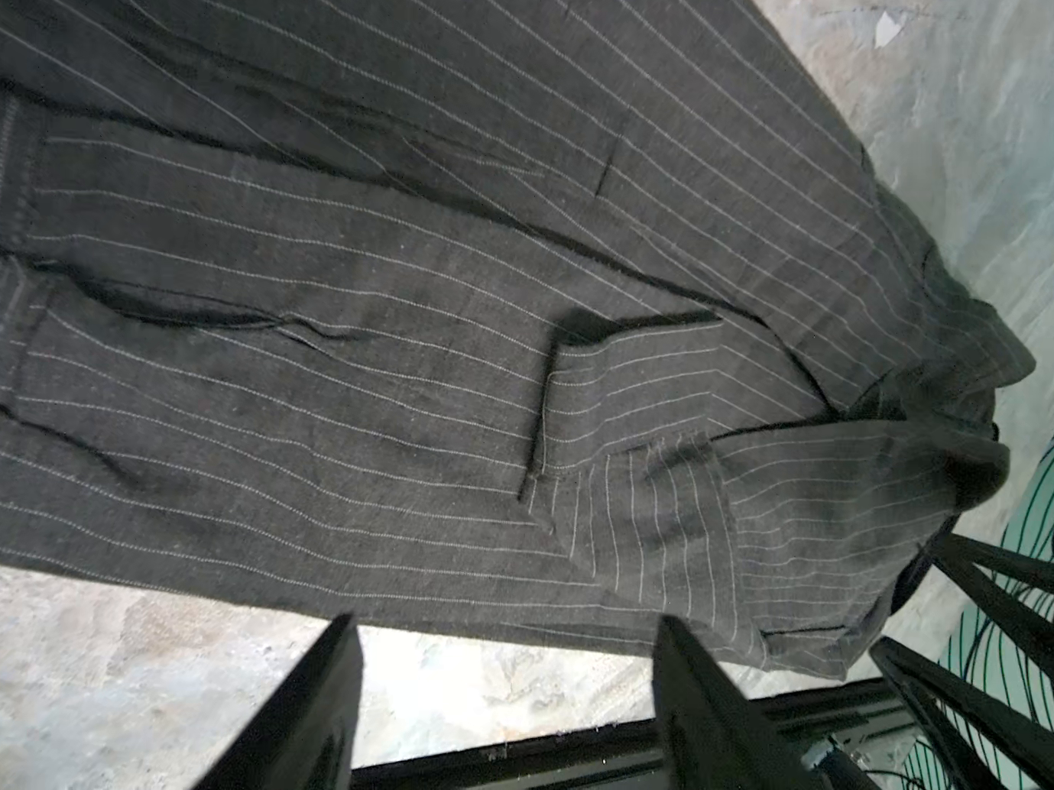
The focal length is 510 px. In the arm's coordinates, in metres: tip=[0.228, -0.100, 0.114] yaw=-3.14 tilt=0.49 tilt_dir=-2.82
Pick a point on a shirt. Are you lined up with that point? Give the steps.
Shirt: at (416, 291)
Spot straight below the gripper: (368, 414)
Gap right in the image: about 0.020 m
Gap up in the image: about 0.038 m
Image right, in the arm's axes = (cos(yaw), sin(yaw)) = (cos(-3.14), sin(-3.14)) = (-1.000, -0.002)
Image up, in the arm's axes = (-sin(yaw), cos(yaw)) = (0.002, -1.000)
Move = gap right * image right + gap up * image up = 0.020 * (-1.000, -0.002) + 0.038 * (0.002, -1.000) = (-0.020, -0.038) m
Target = tip + move = (0.228, -0.100) + (-0.020, -0.038) = (0.208, -0.138) m
Distance to move = sqrt((-0.020)^2 + (-0.038)^2) = 0.043 m
Lined up (within 0.02 m)? 0.043 >= 0.02, so no
